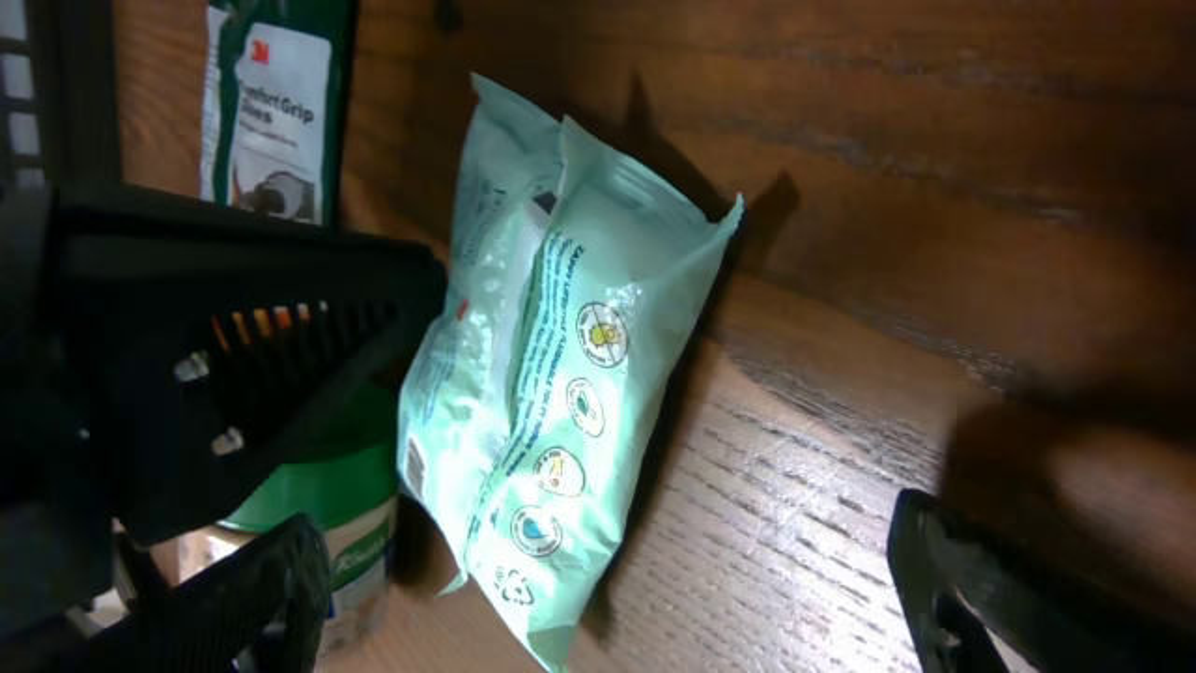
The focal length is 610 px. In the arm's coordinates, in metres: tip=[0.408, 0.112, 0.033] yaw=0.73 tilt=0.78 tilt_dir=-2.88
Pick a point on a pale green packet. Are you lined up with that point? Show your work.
Pale green packet: at (587, 264)
Spot straight below the gripper: (732, 482)
Offset right in the image ~ -0.019 m
Offset up in the image ~ 0.046 m
Image right, in the arm's axes = (cos(yaw), sin(yaw)) = (cos(0.73), sin(0.73)) = (0.745, 0.667)
Image up, in the arm's axes = (-sin(yaw), cos(yaw)) = (-0.667, 0.745)
Move = offset right * image right + offset up * image up = -0.019 * (0.745, 0.667) + 0.046 * (-0.667, 0.745) = (-0.045, 0.022) m
New position = tip + move = (0.408, 0.112) + (-0.045, 0.022) = (0.363, 0.134) m
Length of the move = sqrt((-0.045)**2 + 0.022**2) = 0.050 m
Lined up (within 0.02 m)? 0.050 >= 0.02, so no
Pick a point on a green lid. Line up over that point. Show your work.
Green lid: at (333, 486)
Spot straight below the gripper: (732, 482)
Offset right in the image ~ -0.110 m
Offset up in the image ~ -0.018 m
Image right, in the arm's axes = (cos(yaw), sin(yaw)) = (cos(0.73), sin(0.73)) = (0.745, 0.667)
Image up, in the arm's axes = (-sin(yaw), cos(yaw)) = (-0.667, 0.745)
Move = offset right * image right + offset up * image up = -0.110 * (0.745, 0.667) + (-0.018) * (-0.667, 0.745) = (-0.070, -0.087) m
New position = tip + move = (0.408, 0.112) + (-0.070, -0.087) = (0.338, 0.025) m
Length of the move = sqrt((-0.070)**2 + (-0.087)**2) = 0.112 m
Lined up before the move (within 0.02 m)? 0.112 >= 0.02, so no
